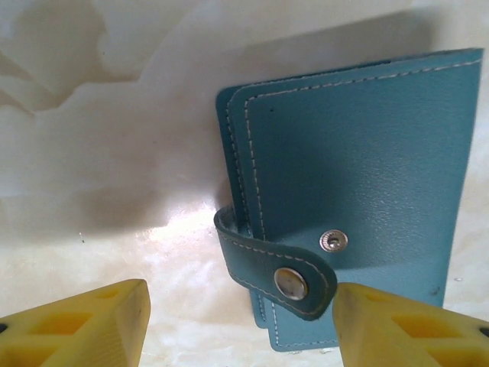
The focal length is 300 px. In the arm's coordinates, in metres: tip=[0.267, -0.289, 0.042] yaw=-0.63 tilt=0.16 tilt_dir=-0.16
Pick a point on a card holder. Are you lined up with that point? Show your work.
Card holder: at (359, 169)
Where the gripper would land: (240, 288)
Offset right in the picture ≈ 0.036 m
Offset up in the picture ≈ 0.037 m
Picture right, in the arm's axes = (cos(yaw), sin(yaw)) = (cos(-0.63), sin(-0.63)) = (0.808, -0.589)
Picture up, in the arm's axes = (-sin(yaw), cos(yaw)) = (0.589, 0.808)
Move = offset right × picture right + offset up × picture up = 0.036 × (0.808, -0.589) + 0.037 × (0.589, 0.808) = (0.051, 0.009) m
Goal = tip + move = (0.267, -0.289) + (0.051, 0.009) = (0.318, -0.280) m
Distance to move = √(0.051² + 0.009²) = 0.052 m
Lined up (within 0.02 m)? 0.052 ≥ 0.02, so no
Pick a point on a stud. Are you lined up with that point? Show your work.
Stud: at (334, 241)
Where the gripper would land: (240, 288)
Offset right in the picture ≈ 0.031 m
Offset up in the picture ≈ 0.013 m
Picture right, in the arm's axes = (cos(yaw), sin(yaw)) = (cos(-0.63), sin(-0.63)) = (0.808, -0.589)
Picture up, in the arm's axes = (-sin(yaw), cos(yaw)) = (0.589, 0.808)
Move = offset right × picture right + offset up × picture up = 0.031 × (0.808, -0.589) + 0.013 × (0.589, 0.808) = (0.033, -0.008) m
Goal = tip + move = (0.267, -0.289) + (0.033, -0.008) = (0.300, -0.297) m
Distance to move = √(0.033² + (-0.008)²) = 0.034 m
Lined up (within 0.02 m)? 0.034 ≥ 0.02, so no
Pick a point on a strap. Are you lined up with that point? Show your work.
Strap: at (260, 264)
Where the gripper would land: (240, 288)
Offset right in the picture ≈ 0.004 m
Offset up in the picture ≈ 0.013 m
Picture right, in the arm's axes = (cos(yaw), sin(yaw)) = (cos(-0.63), sin(-0.63)) = (0.808, -0.589)
Picture up, in the arm's axes = (-sin(yaw), cos(yaw)) = (0.589, 0.808)
Move = offset right × picture right + offset up × picture up = 0.004 × (0.808, -0.589) + 0.013 × (0.589, 0.808) = (0.011, 0.008) m
Goal = tip + move = (0.267, -0.289) + (0.011, 0.008) = (0.278, -0.281) m
Distance to move = √(0.011² + 0.008²) = 0.014 m
Lined up (within 0.02 m)? 0.014 < 0.02, so yes
